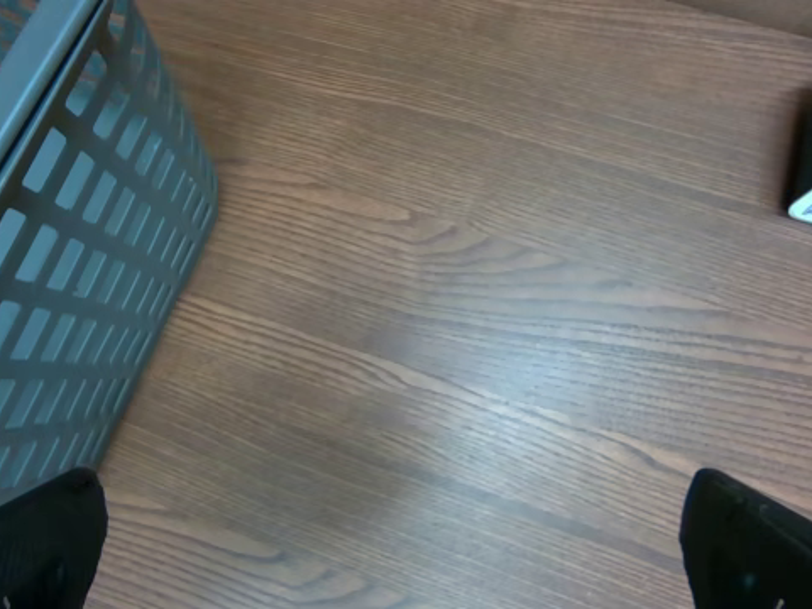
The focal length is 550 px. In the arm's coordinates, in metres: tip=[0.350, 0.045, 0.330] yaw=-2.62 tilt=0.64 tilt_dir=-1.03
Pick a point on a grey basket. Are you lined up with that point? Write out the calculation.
Grey basket: pixel (2, 87)
Going straight down, the gripper lands at: (385, 428)
Gap right in the picture ~ -0.131 m
Gap up in the picture ~ 0.120 m
Picture right, in the arm's axes = (cos(yaw), sin(yaw)) = (cos(-2.62), sin(-2.62)) = (-0.867, -0.498)
Picture up, in the arm's axes = (-sin(yaw), cos(yaw)) = (0.498, -0.867)
Move = gap right * picture right + gap up * picture up = -0.131 * (-0.867, -0.498) + 0.120 * (0.498, -0.867) = (0.173, -0.039) m
New position = tip + move = (0.350, 0.045) + (0.173, -0.039) = (0.523, 0.006) m
Length of the move = sqrt(0.173**2 + (-0.039)**2) = 0.177 m
Lined up (within 0.02 m)? 0.177 >= 0.02, so no
